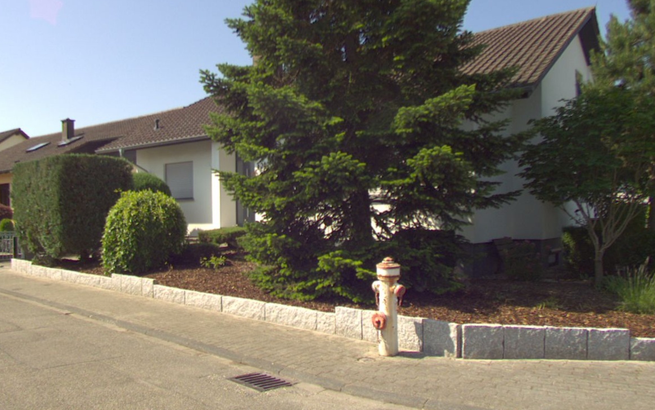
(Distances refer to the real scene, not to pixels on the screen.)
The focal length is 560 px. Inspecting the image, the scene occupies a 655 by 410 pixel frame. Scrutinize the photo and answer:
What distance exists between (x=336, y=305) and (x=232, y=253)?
6.70 m

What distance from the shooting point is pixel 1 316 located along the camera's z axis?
847 cm

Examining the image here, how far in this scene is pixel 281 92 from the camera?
26.9 ft

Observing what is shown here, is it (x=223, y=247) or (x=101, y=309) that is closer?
(x=101, y=309)

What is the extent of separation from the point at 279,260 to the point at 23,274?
919 centimetres

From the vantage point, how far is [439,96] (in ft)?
30.4

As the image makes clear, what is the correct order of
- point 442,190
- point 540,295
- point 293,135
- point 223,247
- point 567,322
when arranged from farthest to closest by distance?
point 223,247 → point 540,295 → point 442,190 → point 293,135 → point 567,322

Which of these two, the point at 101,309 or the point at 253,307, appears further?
the point at 101,309

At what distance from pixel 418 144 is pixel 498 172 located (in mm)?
1741

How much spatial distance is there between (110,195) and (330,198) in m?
7.70

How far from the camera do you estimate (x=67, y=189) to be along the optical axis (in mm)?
12795

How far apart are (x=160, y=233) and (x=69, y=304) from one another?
2.70m

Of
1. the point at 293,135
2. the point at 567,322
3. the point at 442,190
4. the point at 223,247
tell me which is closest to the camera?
the point at 567,322

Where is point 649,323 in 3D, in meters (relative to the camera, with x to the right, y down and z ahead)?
(3.61, 1.32, 7.03)

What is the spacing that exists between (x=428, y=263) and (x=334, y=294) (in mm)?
1453

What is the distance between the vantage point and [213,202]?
54.6 ft

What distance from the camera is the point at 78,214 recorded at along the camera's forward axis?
42.4 feet

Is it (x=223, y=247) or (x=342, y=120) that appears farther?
(x=223, y=247)

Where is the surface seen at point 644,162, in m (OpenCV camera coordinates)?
(5.79, -0.76, 11.49)

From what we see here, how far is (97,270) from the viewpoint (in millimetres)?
12388

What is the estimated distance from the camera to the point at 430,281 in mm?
8455

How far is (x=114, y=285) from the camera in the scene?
35.8 feet

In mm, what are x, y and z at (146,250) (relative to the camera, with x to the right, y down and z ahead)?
(-3865, 933, 11592)
